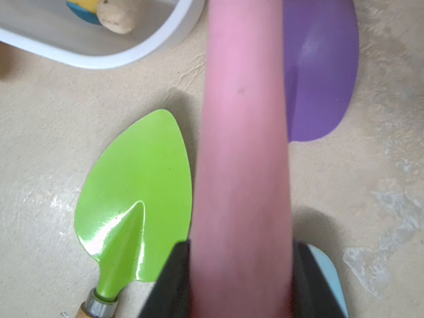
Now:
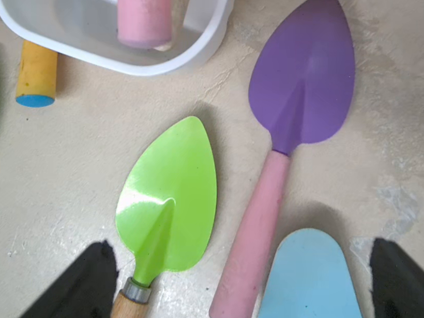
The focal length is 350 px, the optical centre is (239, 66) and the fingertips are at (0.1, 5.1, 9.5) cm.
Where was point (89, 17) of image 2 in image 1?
out of view
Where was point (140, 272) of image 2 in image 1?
[105, 285]
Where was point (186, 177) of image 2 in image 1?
[157, 178]
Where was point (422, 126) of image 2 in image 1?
out of view
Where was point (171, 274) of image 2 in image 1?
[141, 284]
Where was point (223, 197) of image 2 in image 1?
[199, 200]
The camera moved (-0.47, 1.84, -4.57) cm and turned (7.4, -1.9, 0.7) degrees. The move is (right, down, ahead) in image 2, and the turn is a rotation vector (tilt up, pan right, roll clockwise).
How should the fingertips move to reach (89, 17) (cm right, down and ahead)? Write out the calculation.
In image 1: out of view, so can't triangulate
Depth by eye: about 29.4 cm
Right of the camera: about -12.6 cm
Down from the camera: about -3.9 cm
Offset = (right, down, depth) - fingertips = (-12.6, -3.9, 29.4) - (0.1, 5.1, 9.5) = (-12.7, -9.0, 19.9) cm
Between the fingers? no
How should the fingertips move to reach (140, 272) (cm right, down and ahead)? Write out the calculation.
In image 1: (105, 285)
Lens distortion: small
Without the rotation = (105, 285) rotated by (-7.4, 1.9, -0.7) degrees = (109, 352)
Disparity in y = 352 - 272 = 80 px
Pixels from centre = 352 - 66 = 286 px
Depth = (focal length * move down - pixels from centre * move ahead) / disparity = (350 * 1.84 - 286 * (-4.57)) / 80 = (644 - (-1307.02)) / 80 = 1951.02 / 80 = 24.4 cm
Right of the camera: about -6.9 cm
Down from the camera: about 13.4 cm
Offset = (right, down, depth) - fingertips = (-6.9, 13.4, 24.4) - (0.1, 5.1, 9.5) = (-7.0, 8.3, 14.9) cm
Between the fingers? no
